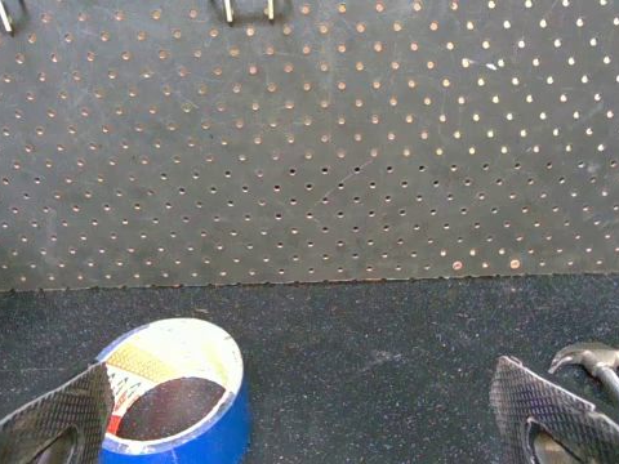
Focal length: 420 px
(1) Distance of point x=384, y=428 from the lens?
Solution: 10.1in.
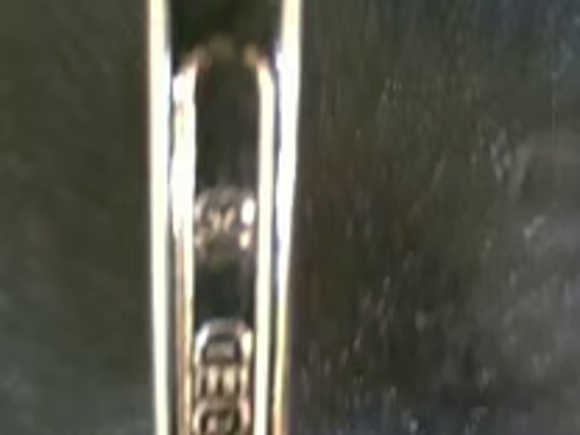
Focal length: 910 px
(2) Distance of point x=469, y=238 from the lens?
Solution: 7.5in.
